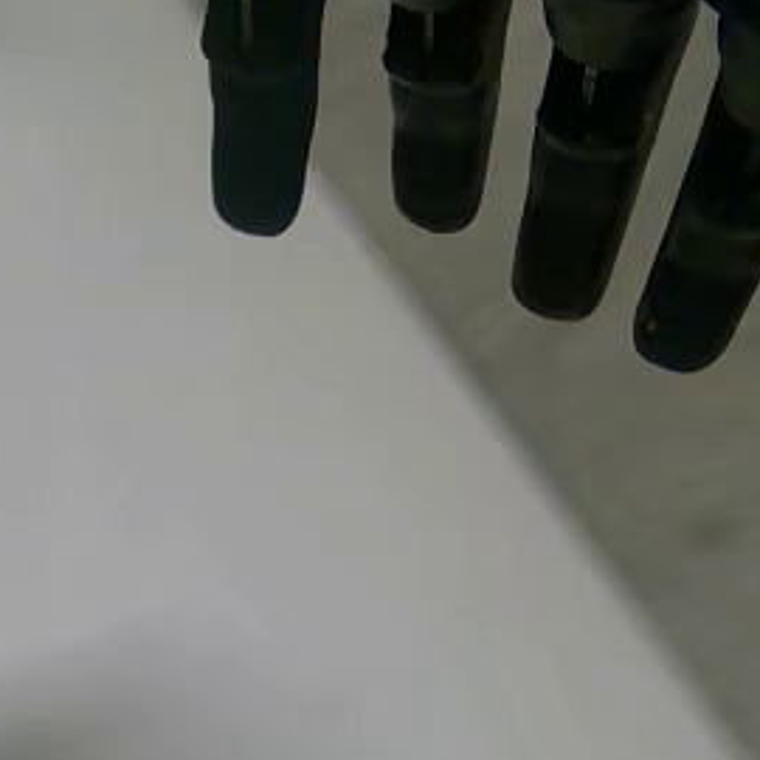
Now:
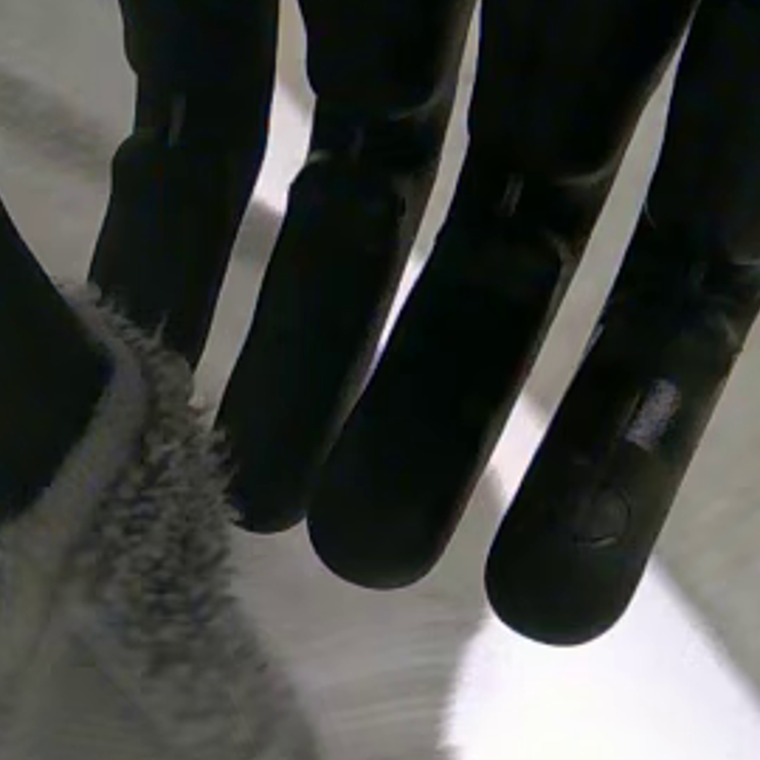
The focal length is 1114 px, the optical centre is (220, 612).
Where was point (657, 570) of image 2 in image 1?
[541, 486]
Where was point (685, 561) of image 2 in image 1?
[564, 478]
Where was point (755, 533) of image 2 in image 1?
[621, 456]
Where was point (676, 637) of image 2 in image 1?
[553, 551]
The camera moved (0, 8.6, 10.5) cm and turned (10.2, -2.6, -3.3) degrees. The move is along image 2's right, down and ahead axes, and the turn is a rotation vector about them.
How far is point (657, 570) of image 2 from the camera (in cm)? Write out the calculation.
Match in image 1: (541, 486)
Lens distortion: small
With the camera's turn undone = (541, 486) rotated by (-10.2, 2.6, 3.3) degrees = (597, 705)
Disparity in y = 705 - 570 = 135 px
Pixels from centre = 705 - 612 = 93 px
Depth = (focal length * move down - pixels from centre * move ahead) / disparity = (1114 * 8.6 - 93 * 10.5) / 135 = (9580.4 - 976.5) / 135 = 8603.9 / 135 = 63.7 cm
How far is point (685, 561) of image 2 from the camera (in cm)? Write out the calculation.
Match in image 1: (564, 478)
Lens distortion: small
With the camera's turn undone = (564, 478) rotated by (-10.2, 2.6, 3.3) degrees = (620, 698)
Disparity in y = 698 - 561 = 137 px
Pixels from centre = 698 - 612 = 86 px
Depth = (focal length * move down - pixels from centre * move ahead) / disparity = (1114 * 8.6 - 86 * 10.5) / 137 = (9580.4 - 903) / 137 = 8677.4 / 137 = 63.3 cm
